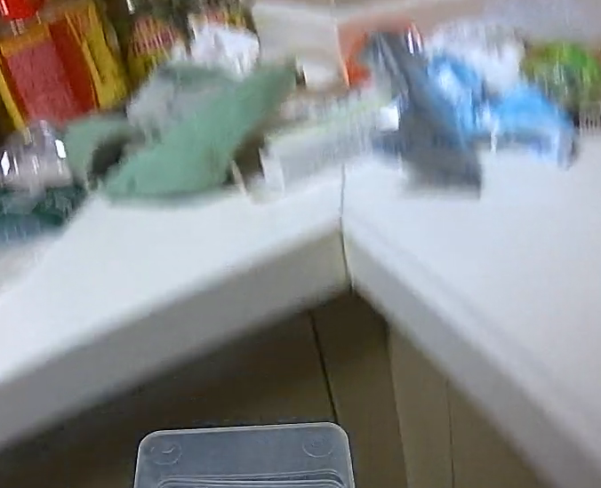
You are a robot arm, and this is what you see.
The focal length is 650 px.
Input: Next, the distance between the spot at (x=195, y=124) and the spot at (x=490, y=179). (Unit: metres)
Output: 0.174 metres
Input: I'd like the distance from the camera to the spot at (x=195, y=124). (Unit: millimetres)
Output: 396 millimetres
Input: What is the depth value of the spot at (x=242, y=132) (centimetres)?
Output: 38.7 centimetres
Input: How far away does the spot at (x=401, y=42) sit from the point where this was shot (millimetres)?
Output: 398 millimetres
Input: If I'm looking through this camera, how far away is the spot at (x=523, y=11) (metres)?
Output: 0.443 metres
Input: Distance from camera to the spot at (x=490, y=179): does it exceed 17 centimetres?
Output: yes
